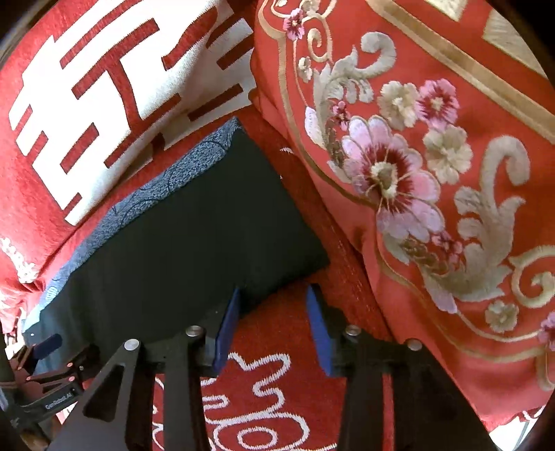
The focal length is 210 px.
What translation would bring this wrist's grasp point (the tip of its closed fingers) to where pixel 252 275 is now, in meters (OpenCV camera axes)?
(-0.015, -0.011, 0.007)

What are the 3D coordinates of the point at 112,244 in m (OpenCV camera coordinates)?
(-0.163, 0.009, 0.170)

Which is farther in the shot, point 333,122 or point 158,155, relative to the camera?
point 158,155

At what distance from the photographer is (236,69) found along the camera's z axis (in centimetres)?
19.1

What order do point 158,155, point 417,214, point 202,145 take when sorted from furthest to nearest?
point 158,155
point 202,145
point 417,214

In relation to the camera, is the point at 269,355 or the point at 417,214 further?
the point at 269,355

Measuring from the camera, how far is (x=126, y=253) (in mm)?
164

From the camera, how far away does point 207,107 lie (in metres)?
0.225

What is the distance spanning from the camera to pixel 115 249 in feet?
0.551

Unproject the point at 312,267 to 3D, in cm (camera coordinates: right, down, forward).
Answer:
(2.4, 2.0, 13.3)

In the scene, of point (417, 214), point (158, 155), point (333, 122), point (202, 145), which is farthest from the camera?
point (158, 155)

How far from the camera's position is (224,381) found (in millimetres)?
128

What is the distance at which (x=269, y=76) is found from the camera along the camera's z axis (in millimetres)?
118

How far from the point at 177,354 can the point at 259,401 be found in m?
0.100

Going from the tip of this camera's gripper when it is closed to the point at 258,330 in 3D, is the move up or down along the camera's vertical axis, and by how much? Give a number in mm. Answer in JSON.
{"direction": "down", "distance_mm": 29}

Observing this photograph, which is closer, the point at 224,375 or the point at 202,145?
the point at 224,375

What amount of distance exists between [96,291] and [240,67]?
0.977 feet

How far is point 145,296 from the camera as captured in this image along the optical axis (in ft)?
0.492

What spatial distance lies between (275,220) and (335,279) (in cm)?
5.5

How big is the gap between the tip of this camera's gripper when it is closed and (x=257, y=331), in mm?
33

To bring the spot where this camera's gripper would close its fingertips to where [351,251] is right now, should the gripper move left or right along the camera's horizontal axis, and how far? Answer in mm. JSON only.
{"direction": "right", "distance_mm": 51}

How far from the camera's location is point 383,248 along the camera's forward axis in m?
0.100

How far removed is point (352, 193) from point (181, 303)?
0.137 meters

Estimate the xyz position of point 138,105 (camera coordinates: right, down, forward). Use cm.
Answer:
(-14.0, -13.4, 15.6)

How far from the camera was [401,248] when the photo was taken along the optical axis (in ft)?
0.282

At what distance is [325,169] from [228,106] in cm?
18.6

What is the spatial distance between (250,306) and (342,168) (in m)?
0.100
